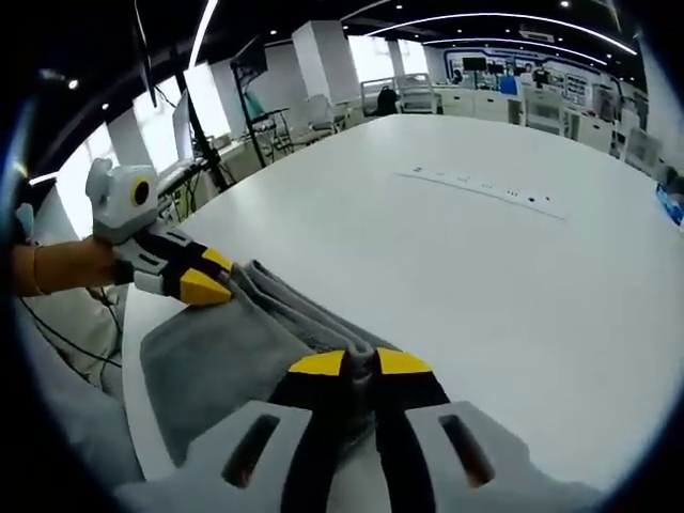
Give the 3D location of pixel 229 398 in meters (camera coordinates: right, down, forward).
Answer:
(-0.087, 0.105, 0.116)

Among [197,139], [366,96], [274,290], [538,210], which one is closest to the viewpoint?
[274,290]

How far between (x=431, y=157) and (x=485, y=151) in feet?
0.444

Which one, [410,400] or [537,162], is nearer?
[410,400]

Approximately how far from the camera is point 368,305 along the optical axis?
0.189 m

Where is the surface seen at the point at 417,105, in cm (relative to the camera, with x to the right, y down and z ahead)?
(77.1, -173.2, 224.3)

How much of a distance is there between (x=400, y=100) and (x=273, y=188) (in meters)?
2.612

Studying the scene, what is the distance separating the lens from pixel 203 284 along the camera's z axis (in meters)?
0.164

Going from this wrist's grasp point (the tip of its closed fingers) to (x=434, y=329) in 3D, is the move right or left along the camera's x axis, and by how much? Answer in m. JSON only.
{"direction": "right", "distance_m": 0.050}

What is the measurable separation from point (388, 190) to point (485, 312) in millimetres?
235

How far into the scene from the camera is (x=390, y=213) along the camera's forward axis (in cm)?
28.7

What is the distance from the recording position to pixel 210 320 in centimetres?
16.7

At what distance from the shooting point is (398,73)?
14.407ft

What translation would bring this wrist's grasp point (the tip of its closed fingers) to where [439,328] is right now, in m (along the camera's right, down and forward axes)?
(0.055, 0.005, 0.028)

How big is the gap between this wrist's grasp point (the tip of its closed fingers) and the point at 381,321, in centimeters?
4.8

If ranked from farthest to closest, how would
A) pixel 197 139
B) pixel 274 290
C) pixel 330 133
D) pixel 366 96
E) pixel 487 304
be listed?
pixel 330 133 → pixel 366 96 → pixel 197 139 → pixel 274 290 → pixel 487 304

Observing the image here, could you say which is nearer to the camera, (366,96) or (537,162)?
(537,162)

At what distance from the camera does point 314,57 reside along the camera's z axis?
2.945 m

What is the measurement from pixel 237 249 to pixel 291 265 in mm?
119

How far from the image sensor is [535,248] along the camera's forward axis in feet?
0.599

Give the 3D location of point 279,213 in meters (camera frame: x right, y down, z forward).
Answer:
(-0.124, -0.061, 0.364)

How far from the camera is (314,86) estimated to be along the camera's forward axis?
11.190 feet

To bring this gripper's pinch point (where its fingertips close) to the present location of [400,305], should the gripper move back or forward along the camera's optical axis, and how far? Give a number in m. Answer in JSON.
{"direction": "forward", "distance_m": 0.054}

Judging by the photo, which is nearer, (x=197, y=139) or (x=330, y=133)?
(x=197, y=139)

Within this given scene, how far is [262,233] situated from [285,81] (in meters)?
4.877

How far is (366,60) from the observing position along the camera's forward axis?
3.884 metres

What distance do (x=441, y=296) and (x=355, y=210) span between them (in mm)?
180
